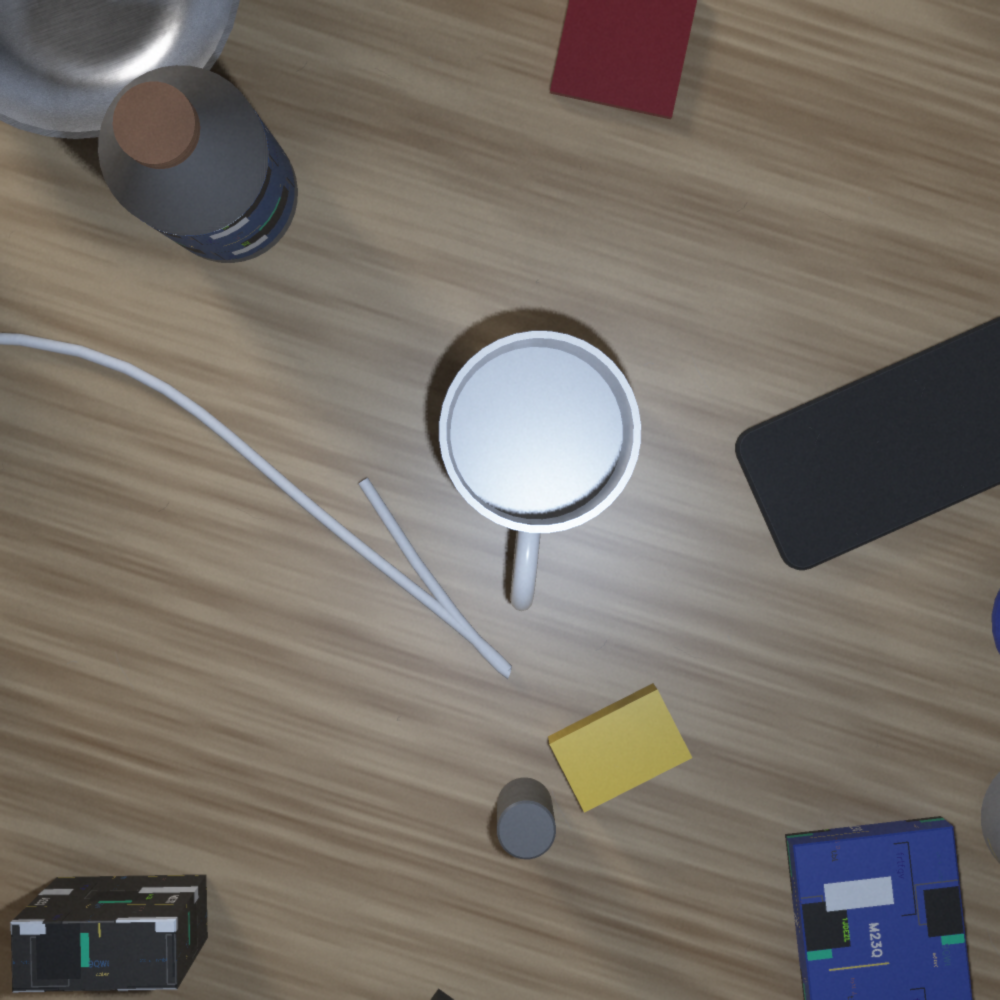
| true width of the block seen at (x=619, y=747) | 3.8 cm. |
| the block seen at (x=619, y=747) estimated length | 5.5 cm. |
